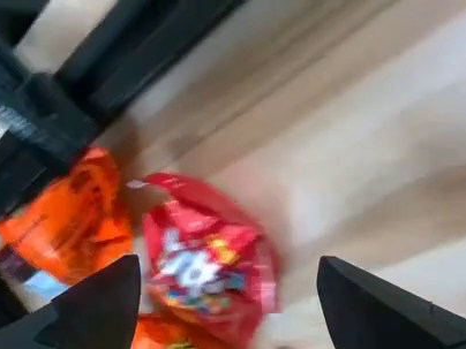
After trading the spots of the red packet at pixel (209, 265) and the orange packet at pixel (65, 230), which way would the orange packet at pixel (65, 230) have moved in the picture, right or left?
Right
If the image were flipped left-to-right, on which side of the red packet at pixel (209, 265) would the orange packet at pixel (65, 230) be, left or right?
Right
